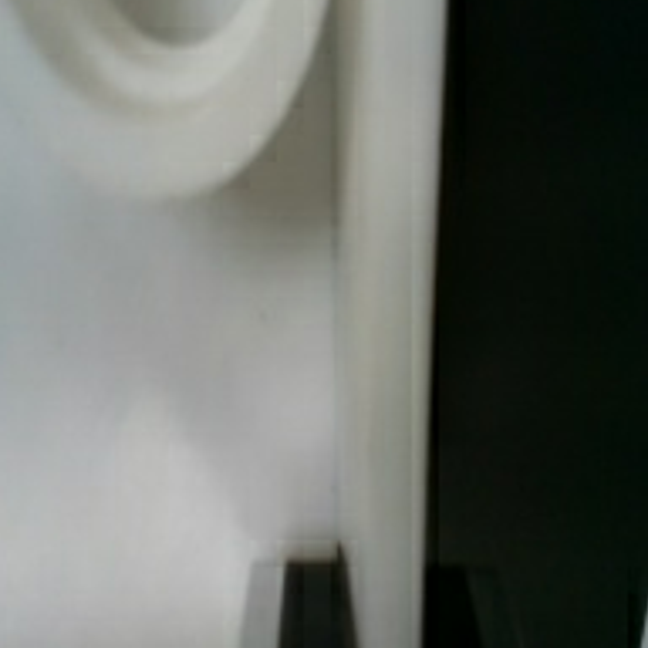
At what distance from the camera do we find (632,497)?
106 mm

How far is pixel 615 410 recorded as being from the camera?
0.331 feet

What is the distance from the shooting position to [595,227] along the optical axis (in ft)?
0.302

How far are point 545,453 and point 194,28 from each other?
0.077 m

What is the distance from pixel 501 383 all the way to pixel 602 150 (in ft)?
0.091

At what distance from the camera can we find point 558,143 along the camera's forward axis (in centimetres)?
8.8

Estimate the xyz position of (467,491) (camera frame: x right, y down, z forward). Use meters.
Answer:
(0.027, 0.018, 0.100)

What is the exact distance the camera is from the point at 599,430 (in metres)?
0.101

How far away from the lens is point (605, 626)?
11.3 cm

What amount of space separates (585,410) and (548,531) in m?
0.016

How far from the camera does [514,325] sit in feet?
0.309

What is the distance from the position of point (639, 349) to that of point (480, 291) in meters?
0.033

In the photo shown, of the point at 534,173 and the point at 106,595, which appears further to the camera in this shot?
the point at 106,595

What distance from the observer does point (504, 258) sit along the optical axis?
0.091m

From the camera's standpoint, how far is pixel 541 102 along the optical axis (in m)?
0.086

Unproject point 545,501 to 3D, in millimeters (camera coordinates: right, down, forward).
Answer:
(43, 19, 103)

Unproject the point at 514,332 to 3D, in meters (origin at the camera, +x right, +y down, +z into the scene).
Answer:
(0.034, 0.001, 0.095)

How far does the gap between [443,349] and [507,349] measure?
0.039 feet

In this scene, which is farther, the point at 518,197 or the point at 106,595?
the point at 106,595
